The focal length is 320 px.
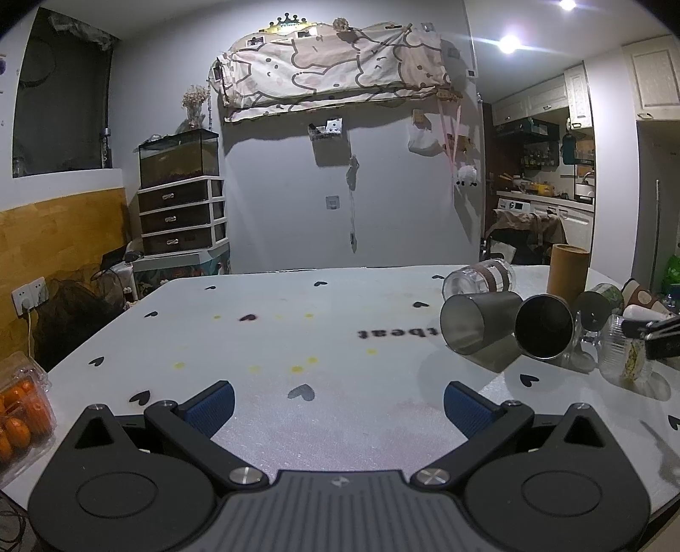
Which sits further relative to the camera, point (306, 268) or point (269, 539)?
point (306, 268)

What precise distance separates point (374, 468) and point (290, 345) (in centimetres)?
22.7

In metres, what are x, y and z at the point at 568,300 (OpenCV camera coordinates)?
(0.362, -0.015, 0.408)

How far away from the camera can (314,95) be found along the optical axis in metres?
1.05

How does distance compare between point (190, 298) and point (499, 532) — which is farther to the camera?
point (190, 298)

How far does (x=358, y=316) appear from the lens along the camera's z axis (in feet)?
1.62

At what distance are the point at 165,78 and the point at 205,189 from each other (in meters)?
0.71

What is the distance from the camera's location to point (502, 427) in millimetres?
74

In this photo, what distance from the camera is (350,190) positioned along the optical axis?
1.25 m

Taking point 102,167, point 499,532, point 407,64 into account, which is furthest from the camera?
point 102,167

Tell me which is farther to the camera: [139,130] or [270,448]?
[139,130]

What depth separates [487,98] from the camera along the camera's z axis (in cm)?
253.1

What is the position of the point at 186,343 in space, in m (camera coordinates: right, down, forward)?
(-0.226, 0.049, 0.431)

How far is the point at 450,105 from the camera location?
1062 mm

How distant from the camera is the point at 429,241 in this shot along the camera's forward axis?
51.66 inches

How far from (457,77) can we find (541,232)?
795 millimetres

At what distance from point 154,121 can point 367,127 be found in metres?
0.98

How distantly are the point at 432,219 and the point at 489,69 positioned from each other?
182.8 cm

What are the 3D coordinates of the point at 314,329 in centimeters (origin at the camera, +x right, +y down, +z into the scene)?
(-3.5, 2.8, 45.8)

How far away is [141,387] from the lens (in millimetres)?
324

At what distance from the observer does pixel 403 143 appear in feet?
3.80

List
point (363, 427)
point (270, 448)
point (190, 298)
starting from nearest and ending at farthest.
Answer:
point (270, 448), point (363, 427), point (190, 298)

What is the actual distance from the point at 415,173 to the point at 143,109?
130.3 cm
